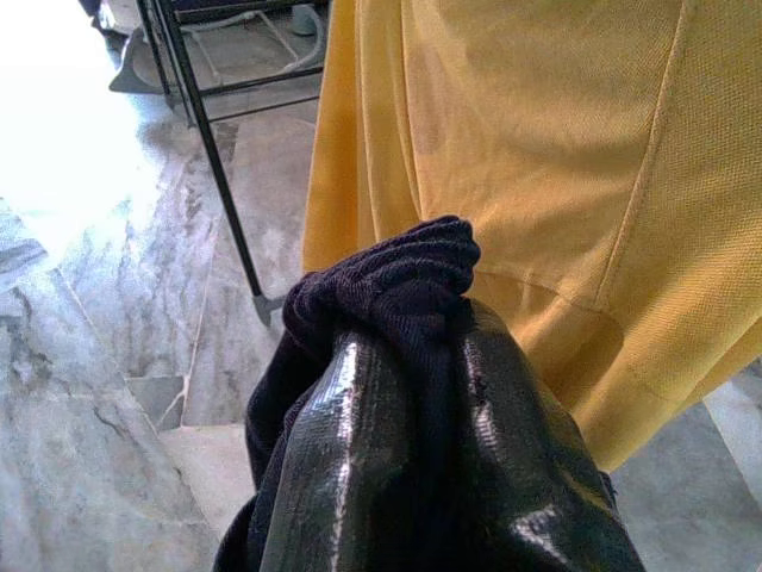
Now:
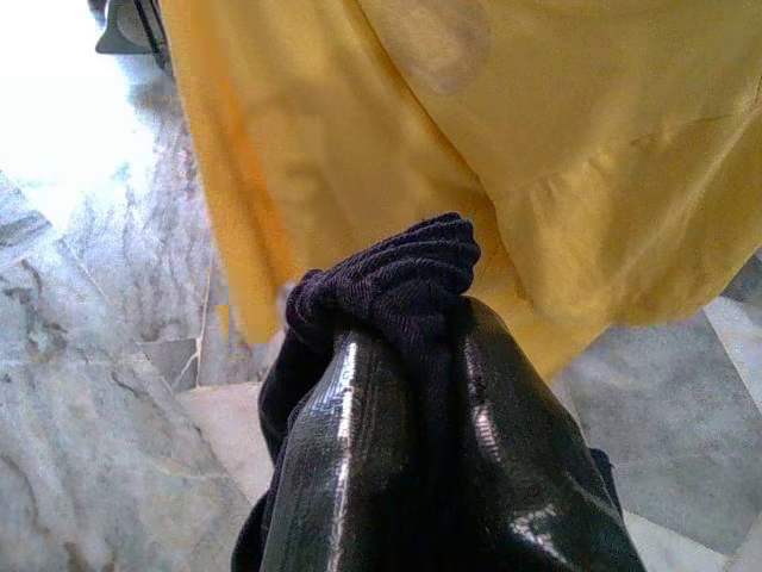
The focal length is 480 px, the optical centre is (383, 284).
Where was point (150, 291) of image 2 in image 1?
[141, 325]
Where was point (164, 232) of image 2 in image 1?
[160, 267]
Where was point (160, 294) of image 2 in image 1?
[151, 330]
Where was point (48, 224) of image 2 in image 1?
[44, 253]
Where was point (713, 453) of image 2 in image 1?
[699, 520]
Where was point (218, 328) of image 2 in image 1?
[207, 366]
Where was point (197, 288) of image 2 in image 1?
[188, 326]
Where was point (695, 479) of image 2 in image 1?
[681, 547]
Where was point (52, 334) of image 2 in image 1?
[37, 364]
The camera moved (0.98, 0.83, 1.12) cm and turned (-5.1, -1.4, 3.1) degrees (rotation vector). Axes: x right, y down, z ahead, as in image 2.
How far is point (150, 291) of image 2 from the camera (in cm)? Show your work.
Same point in image 1: (141, 325)
Lens distortion: small
Corrected for the turn = (141, 325) rotated by (5.1, 1.4, -3.1) degrees = (158, 294)
Shift in x = 158 - 150 = 8 px, too small to triangulate
Depth by eye ≈ 88.0 cm
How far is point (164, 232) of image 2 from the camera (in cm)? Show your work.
Same point in image 1: (160, 267)
Lens distortion: small
Corrected for the turn = (160, 267) rotated by (5.1, 1.4, -3.1) degrees = (171, 236)
Shift in x = 171 - 164 = 7 px, too small to triangulate
Depth by eye ≈ 95.4 cm
